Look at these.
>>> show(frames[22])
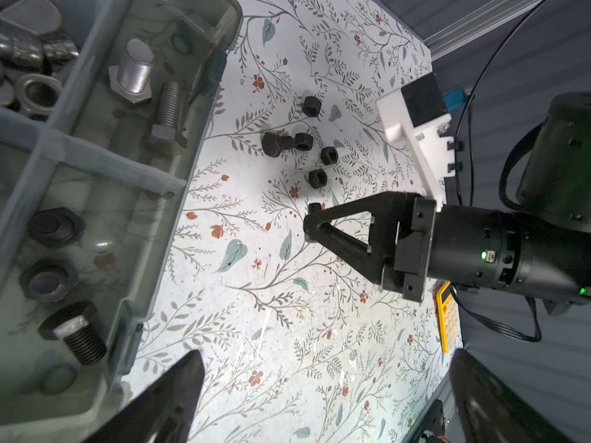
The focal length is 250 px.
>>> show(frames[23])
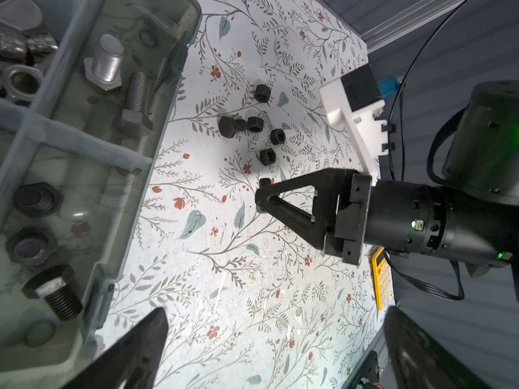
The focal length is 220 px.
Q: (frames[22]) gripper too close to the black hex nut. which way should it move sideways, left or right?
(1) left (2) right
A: (2)
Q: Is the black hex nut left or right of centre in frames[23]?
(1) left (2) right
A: (1)
